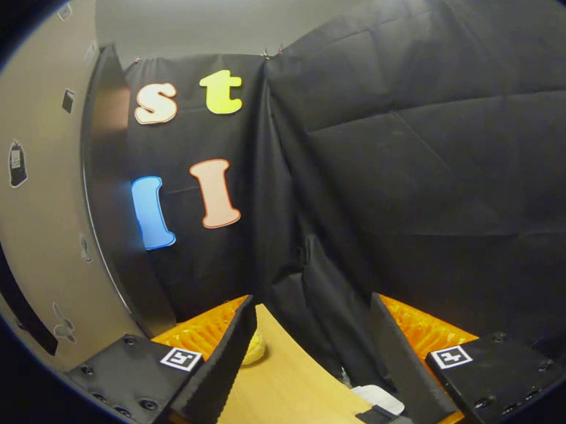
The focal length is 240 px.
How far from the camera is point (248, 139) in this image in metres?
1.00

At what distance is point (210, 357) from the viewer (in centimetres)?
8.3

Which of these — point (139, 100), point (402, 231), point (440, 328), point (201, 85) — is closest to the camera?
point (440, 328)

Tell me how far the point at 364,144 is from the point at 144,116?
888 mm

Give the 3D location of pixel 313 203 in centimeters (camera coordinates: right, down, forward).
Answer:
(11.8, -3.8, 89.0)

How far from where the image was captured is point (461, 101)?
0.36 metres

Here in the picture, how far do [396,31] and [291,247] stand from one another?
1.03 metres

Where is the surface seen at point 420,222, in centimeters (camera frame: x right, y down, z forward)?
(35.1, 3.4, 52.3)

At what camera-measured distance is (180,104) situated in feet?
2.81

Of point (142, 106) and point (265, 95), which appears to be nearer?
point (142, 106)

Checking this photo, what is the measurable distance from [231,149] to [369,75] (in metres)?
0.66

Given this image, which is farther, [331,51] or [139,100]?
[139,100]

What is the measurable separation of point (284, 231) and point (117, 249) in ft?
2.37

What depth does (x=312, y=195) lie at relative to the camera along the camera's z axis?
889 mm

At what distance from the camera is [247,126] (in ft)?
3.27

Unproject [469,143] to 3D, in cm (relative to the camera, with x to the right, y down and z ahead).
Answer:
(41.9, -17.5, 38.1)

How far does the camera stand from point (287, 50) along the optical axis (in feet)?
2.85

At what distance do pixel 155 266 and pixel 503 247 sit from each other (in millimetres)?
1127

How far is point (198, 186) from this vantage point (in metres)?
0.91

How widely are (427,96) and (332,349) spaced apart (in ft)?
3.87

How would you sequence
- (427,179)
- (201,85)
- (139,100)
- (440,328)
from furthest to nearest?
1. (201,85)
2. (139,100)
3. (427,179)
4. (440,328)

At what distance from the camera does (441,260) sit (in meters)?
0.49

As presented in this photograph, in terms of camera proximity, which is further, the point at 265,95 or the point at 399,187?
the point at 265,95
